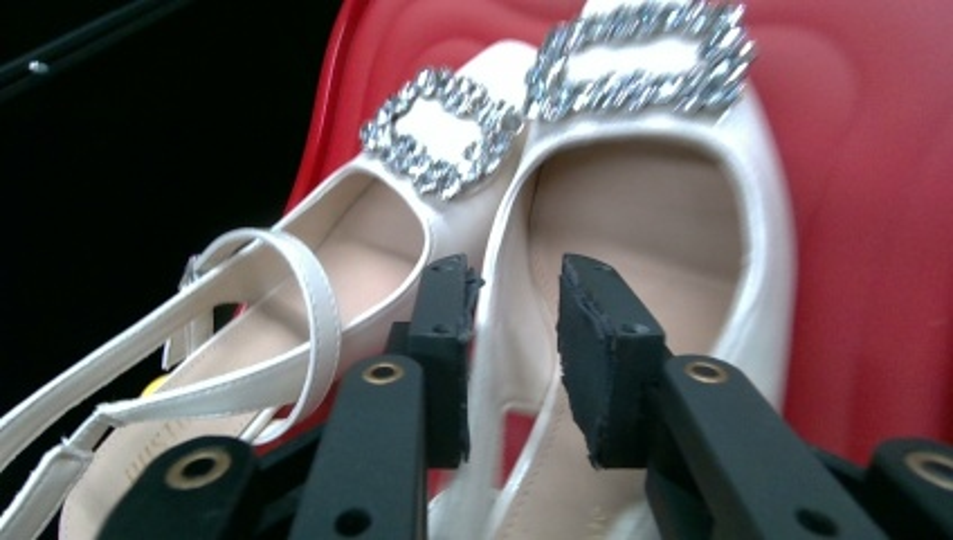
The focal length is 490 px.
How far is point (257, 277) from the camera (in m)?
0.182
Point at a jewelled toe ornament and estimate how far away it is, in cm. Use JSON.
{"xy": [441, 176], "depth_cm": 15.8}
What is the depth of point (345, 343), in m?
0.149
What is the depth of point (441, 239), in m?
0.154
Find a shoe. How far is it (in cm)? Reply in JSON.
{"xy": [320, 275], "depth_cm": 14.7}
